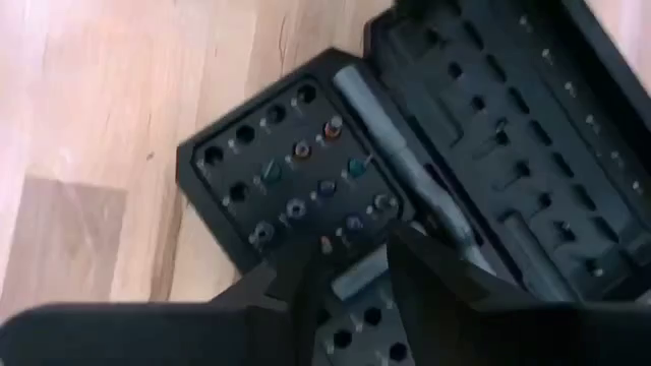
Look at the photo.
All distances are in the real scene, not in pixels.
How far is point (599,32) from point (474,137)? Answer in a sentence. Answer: The estimated distance from point (474,137) to point (599,32) is 7.6 centimeters.
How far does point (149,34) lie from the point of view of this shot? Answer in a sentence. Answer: The camera sees point (149,34) at a depth of 15.1 centimeters.
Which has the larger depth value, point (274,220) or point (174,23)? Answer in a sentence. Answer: From the camera's viewpoint, the farther of point (274,220) and point (174,23) is point (174,23).
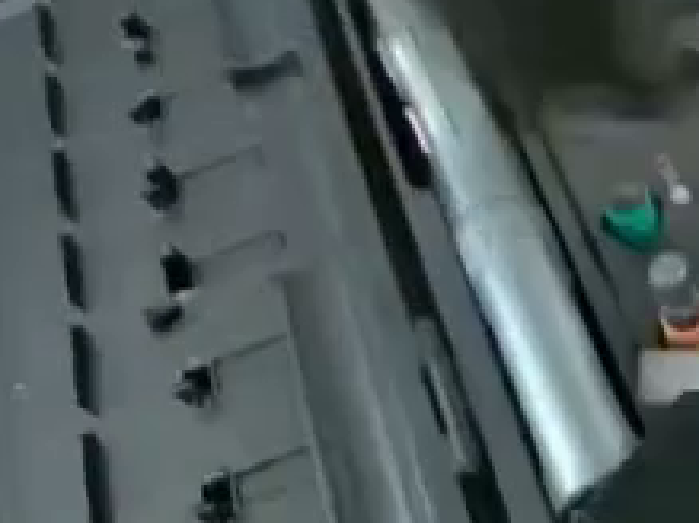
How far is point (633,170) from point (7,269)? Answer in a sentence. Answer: The estimated distance from point (7,269) to point (633,170) is 10.6 centimeters.
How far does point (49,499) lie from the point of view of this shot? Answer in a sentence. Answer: The camera sees point (49,499) at a depth of 16.3 centimeters.
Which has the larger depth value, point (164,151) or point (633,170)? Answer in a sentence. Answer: From the camera's viewpoint, the farther of point (164,151) and point (633,170) is point (164,151).
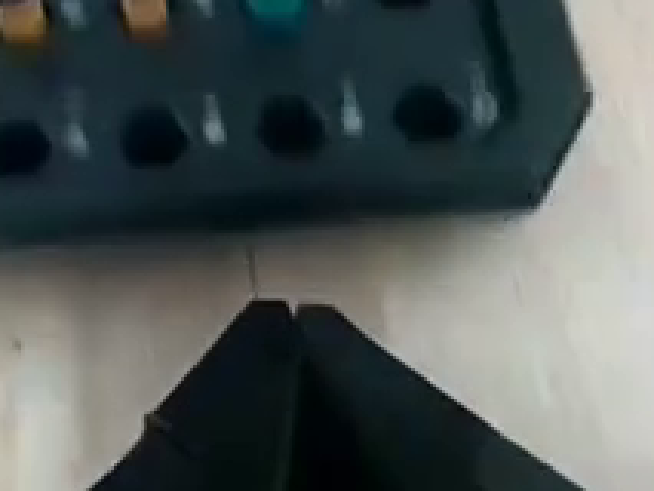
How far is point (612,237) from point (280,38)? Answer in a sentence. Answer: The estimated distance from point (280,38) to point (612,237) is 5.0 centimeters.
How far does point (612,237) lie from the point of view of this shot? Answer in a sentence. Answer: The camera sees point (612,237) at a depth of 13.4 centimeters.
